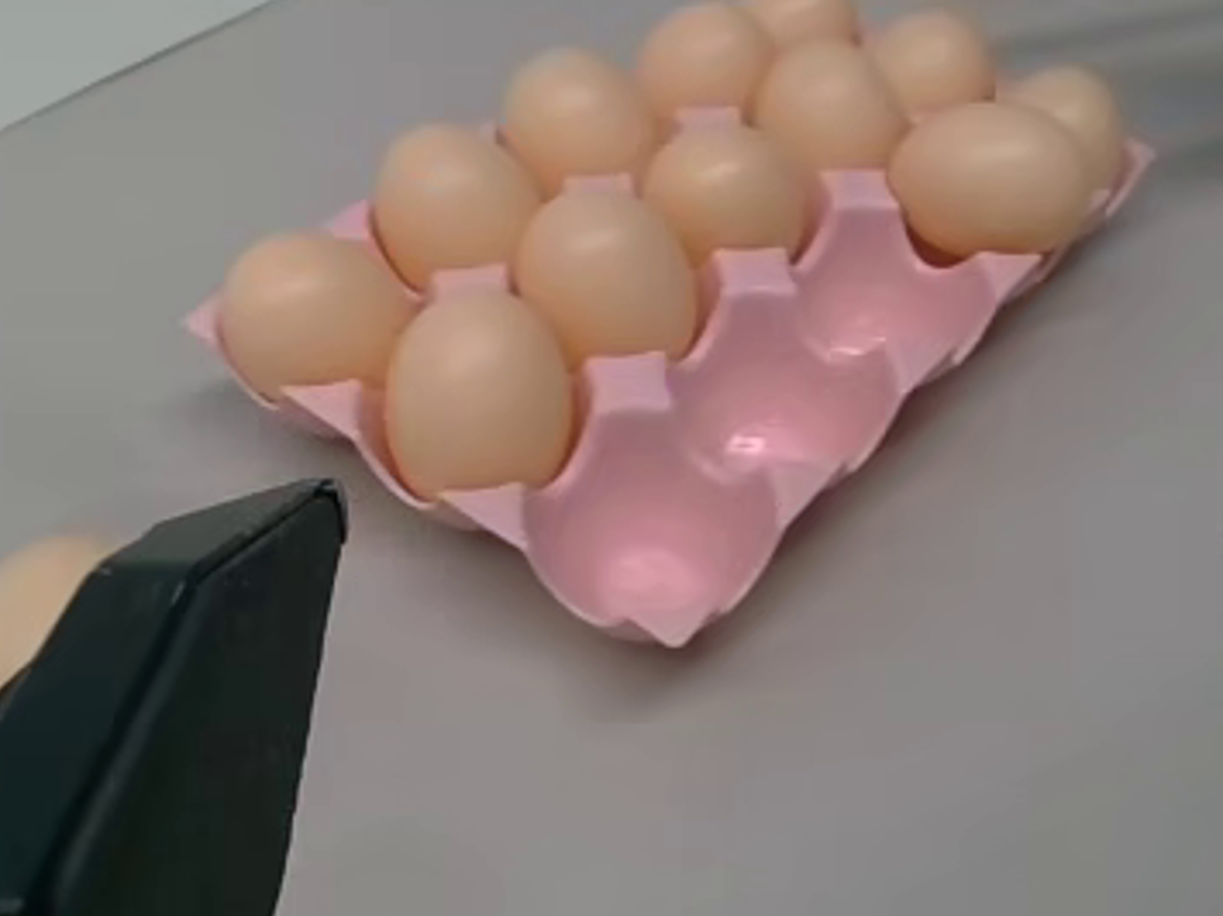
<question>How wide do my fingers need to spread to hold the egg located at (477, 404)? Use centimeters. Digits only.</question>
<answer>3.6</answer>
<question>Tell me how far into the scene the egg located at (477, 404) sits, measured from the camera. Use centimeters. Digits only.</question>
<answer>25.5</answer>
